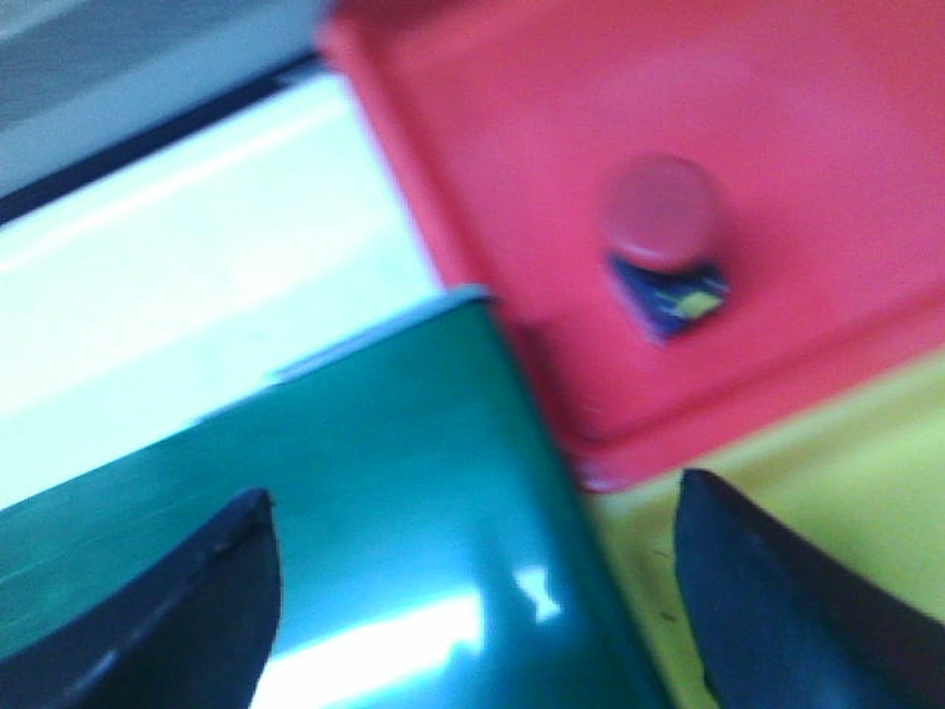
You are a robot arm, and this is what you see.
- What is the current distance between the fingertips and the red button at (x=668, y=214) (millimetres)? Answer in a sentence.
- The red button at (x=668, y=214) is located 142 millimetres from the end effector's fingertips.
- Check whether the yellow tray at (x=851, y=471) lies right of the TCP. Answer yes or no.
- yes
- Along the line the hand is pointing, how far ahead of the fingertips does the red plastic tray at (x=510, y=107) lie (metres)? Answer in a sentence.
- The red plastic tray at (x=510, y=107) lies ahead of the gripper tips, along the gripper axis, by 0.258 metres.
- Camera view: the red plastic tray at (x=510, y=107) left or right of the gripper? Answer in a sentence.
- Horizontally, the red plastic tray at (x=510, y=107) is offset from the gripper to the right.
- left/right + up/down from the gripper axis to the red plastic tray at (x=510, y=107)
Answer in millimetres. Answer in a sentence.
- In gripper coordinates, pointing the fingers straight at the red plastic tray at (x=510, y=107) calls for a shift of 15 millimetres right and 52 millimetres up.
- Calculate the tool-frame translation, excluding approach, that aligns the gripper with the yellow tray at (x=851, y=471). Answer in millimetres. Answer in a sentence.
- In the gripper's frame, pointing the fingers straight at the yellow tray at (x=851, y=471) calls for a shift of 133 millimetres right and 67 millimetres down.
